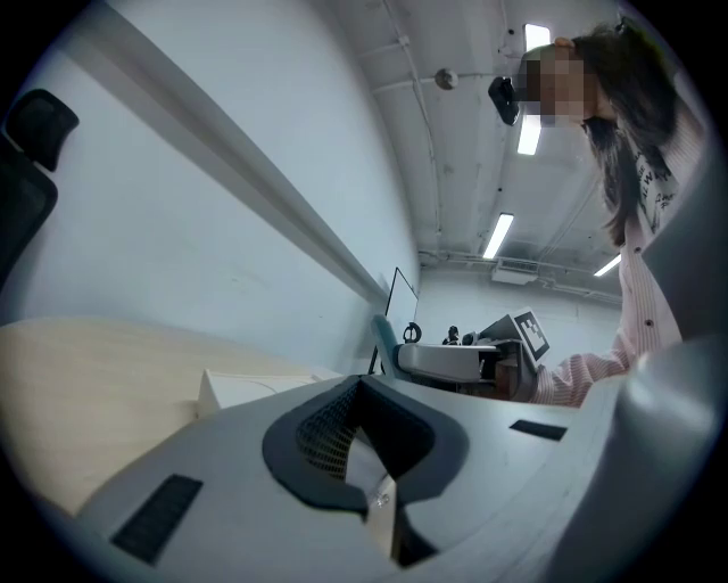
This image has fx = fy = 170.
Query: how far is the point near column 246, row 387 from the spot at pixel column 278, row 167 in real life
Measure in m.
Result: 0.79 m.
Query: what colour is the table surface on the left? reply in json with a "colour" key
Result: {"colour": "light brown"}
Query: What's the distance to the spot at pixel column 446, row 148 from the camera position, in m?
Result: 1.74 m.
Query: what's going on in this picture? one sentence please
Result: a fisheye view over a grey gripper-like device shows a long-haired person in a pink striped shirt leaning in from the right, in a white room with a wooden table and ceiling lights.
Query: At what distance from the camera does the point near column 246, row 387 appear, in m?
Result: 0.22 m.
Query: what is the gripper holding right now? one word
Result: nothing
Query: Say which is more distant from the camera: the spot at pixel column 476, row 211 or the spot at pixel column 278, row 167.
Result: The spot at pixel column 476, row 211.
